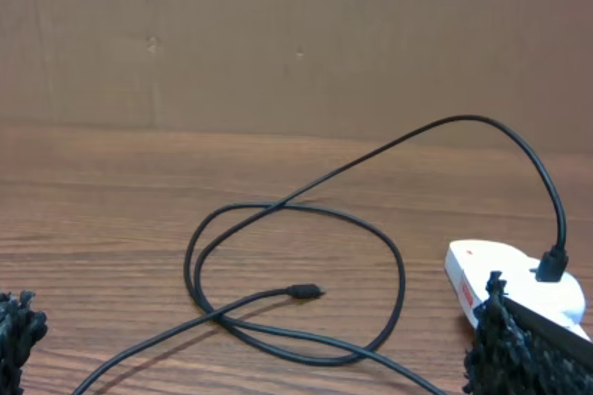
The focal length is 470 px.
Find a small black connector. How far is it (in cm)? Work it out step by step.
Position in the image: (553, 262)
Opposite edges: (545, 280), (560, 248)
Apparent size = √((560 − 545)² + (280 − 248)²) = 35 px
Real size ≈ 2.3 cm
Distance from the camera = focal length × real size / apparent size = 470 × 2.3 / 35 = 30.9 cm
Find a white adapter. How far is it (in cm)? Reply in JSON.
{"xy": [477, 256], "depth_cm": 36.0}
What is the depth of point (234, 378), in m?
0.293
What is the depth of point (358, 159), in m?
0.571
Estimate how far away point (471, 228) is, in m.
0.448
